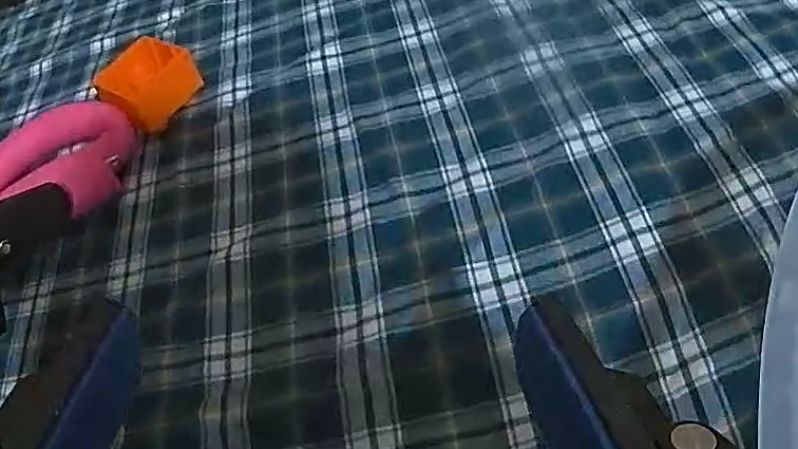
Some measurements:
Query: Using the usual image convention with the origin at the top-left corner, which has a greater row index: the roller seen at (56, 171) or the block seen at (151, 81)?
Result: the roller
Query: In a per-half count of items, which half's total, right or left, does the block seen at (151, 81) add to?
Result: left
Query: Should the camera pan left to bring the block seen at (151, 81) to the centre of the shot?
Result: yes
